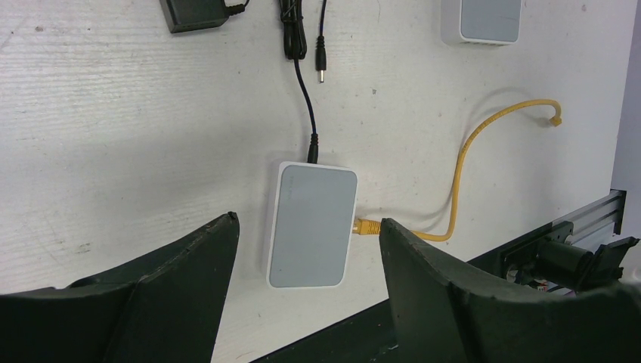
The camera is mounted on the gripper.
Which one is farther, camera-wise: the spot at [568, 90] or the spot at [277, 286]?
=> The spot at [568, 90].
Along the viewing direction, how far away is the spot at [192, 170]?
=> 9.2 in.
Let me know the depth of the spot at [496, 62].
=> 15.1 in.
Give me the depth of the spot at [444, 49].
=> 13.3 in.
